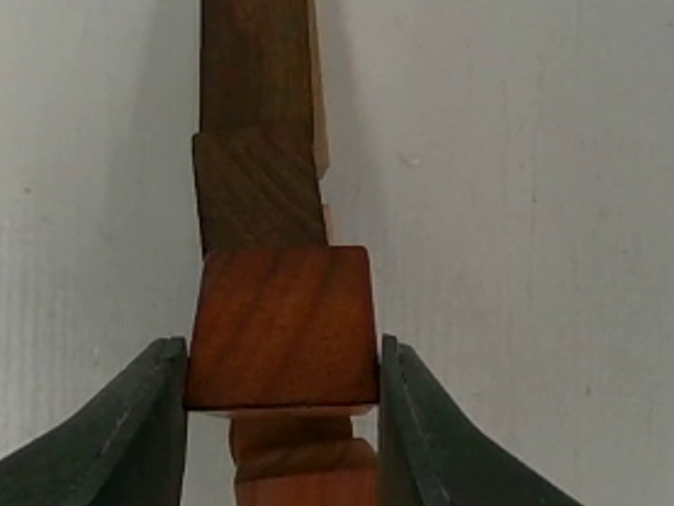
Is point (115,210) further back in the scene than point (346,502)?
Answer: yes
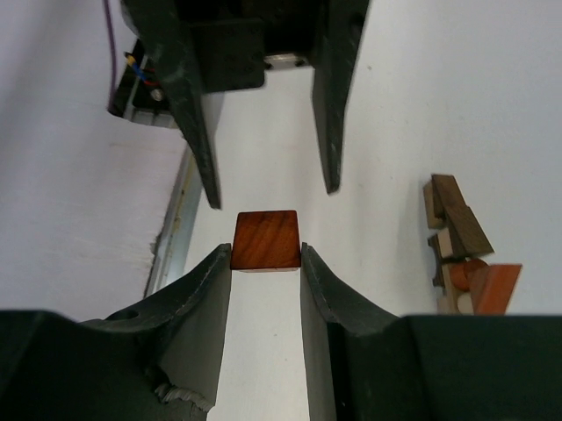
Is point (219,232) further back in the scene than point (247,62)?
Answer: yes
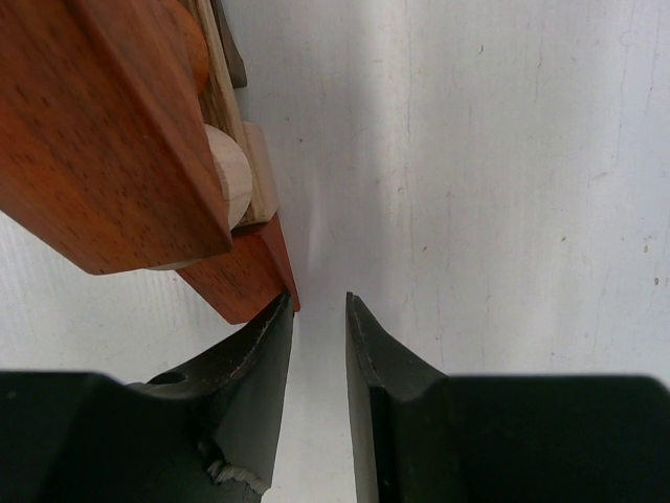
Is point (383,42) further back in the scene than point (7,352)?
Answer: no
